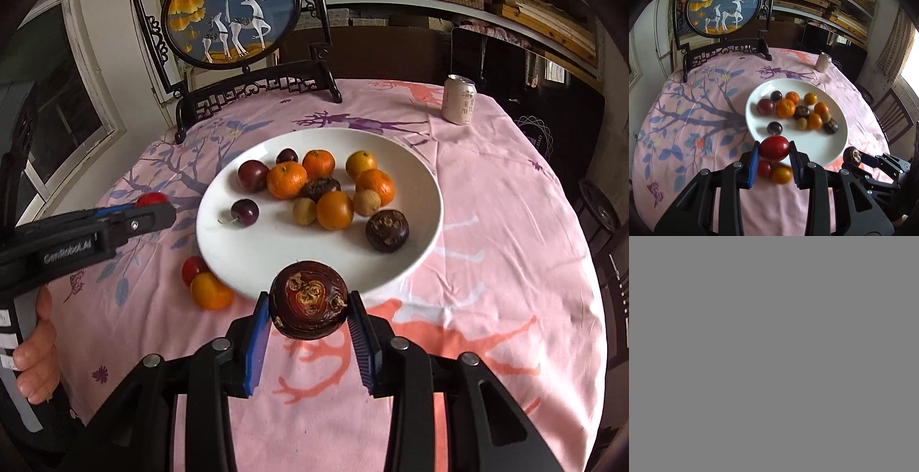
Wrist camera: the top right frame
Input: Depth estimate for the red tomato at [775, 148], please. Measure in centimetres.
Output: About 10.7 centimeters
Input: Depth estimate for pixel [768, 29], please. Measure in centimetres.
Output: About 39.4 centimeters
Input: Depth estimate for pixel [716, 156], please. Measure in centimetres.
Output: About 18.5 centimeters
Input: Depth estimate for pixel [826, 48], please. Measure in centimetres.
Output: About 197.7 centimeters
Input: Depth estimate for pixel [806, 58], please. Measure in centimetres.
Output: About 54.8 centimeters
